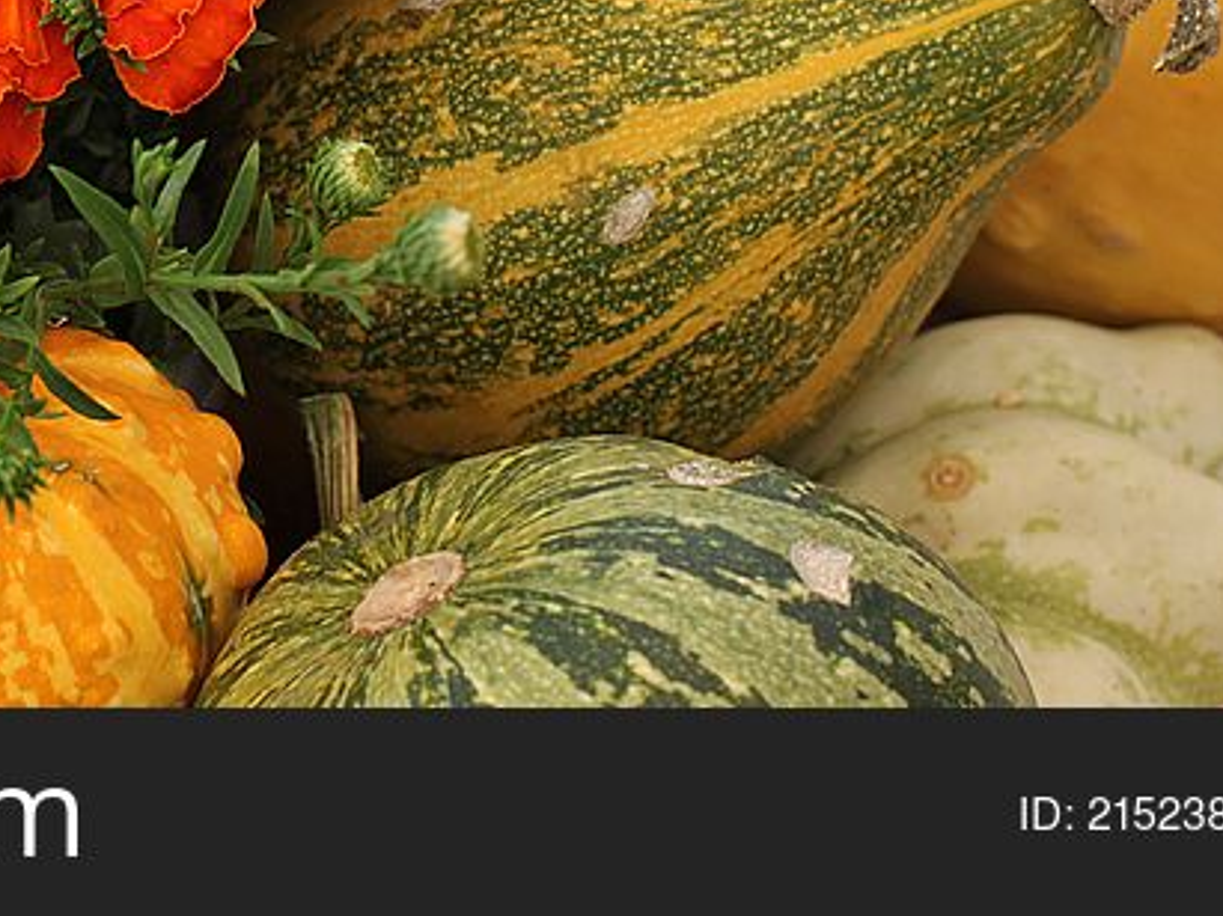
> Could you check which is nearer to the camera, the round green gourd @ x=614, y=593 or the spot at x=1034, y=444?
The round green gourd @ x=614, y=593 is closer to the camera.
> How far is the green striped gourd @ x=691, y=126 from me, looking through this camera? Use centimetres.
About 58.8 cm.
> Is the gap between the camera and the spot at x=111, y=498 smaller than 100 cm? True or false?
True.
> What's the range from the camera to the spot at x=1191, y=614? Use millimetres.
Depth: 613 mm.
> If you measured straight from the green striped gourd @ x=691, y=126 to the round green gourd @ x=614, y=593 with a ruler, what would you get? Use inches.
Around 3.3 in.
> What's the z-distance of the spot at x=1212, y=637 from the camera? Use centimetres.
It's 61.1 cm away.
